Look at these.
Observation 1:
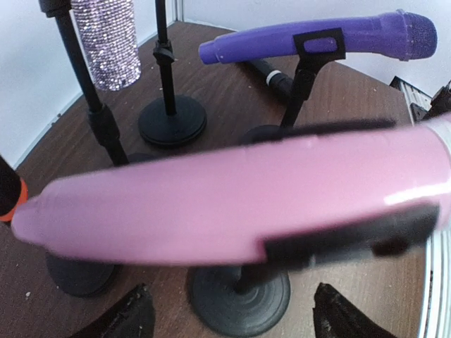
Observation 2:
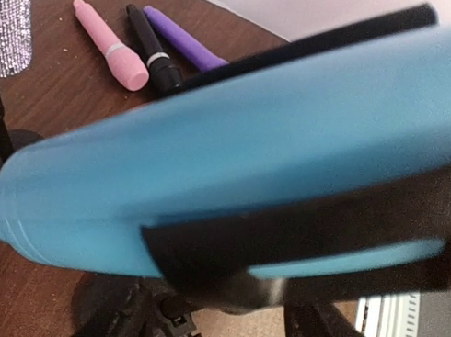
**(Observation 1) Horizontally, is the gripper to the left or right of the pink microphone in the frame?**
Left.

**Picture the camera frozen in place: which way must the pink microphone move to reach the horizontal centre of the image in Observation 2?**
Right.

